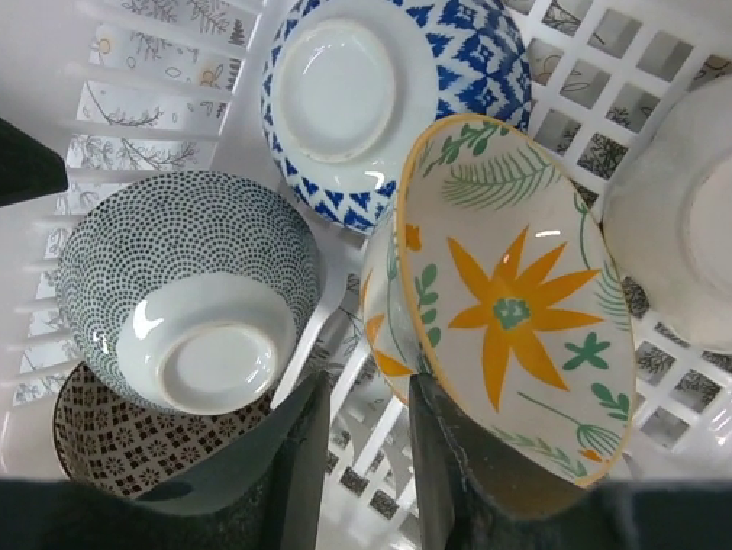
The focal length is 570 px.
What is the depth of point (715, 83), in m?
0.188
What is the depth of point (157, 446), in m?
0.274
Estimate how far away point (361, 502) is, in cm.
31.9
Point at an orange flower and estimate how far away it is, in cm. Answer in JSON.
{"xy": [513, 309], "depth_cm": 20.3}
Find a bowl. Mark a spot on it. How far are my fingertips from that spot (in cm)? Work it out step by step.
Where the fingertips would meet: at (369, 377), depth: about 14.9 cm
Bowl: at (393, 45), depth: about 19.4 cm
Ahead = object depth - fingertip depth = 19.4 - 14.9 = 4.5 cm
Right of the fingertips: about 0.8 cm
Down from the fingertips: about -10.8 cm
Distance = sqrt(ahead^2 + right^2 + down^2) = sqrt(4.5^2 + 0.8^2 + (-10.8)^2) = 11.7 cm
